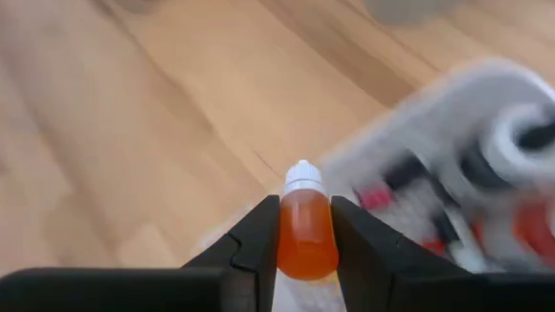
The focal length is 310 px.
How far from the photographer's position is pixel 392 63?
0.829 feet

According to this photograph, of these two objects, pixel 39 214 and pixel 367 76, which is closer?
pixel 367 76

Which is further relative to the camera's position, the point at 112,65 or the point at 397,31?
the point at 112,65

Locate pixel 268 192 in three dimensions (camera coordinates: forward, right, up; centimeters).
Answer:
(25.1, -0.7, -3.0)

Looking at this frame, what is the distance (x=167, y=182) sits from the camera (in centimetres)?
27.7

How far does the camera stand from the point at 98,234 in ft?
0.93

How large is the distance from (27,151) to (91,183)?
9.9 centimetres

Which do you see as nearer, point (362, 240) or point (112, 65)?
point (362, 240)

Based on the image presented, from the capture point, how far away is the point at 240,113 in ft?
0.91

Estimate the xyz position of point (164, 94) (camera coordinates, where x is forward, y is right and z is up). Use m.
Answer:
(0.303, -0.111, 0.060)

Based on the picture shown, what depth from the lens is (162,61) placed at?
1.031 feet

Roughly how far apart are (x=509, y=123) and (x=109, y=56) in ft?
1.18

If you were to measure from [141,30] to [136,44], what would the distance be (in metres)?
0.02

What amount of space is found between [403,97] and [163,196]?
21.9 cm

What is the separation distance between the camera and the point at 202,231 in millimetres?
258

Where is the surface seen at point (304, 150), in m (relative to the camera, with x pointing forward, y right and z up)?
(0.253, 0.022, 0.004)

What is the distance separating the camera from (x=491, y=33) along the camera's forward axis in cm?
23.9

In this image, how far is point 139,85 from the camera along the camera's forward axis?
31.4 centimetres

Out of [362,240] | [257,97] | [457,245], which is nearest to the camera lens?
[362,240]

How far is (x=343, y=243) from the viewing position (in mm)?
87

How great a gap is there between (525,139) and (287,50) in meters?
0.20

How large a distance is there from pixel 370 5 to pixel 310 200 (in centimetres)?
22.5

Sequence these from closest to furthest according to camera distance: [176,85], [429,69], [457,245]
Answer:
[457,245] → [429,69] → [176,85]
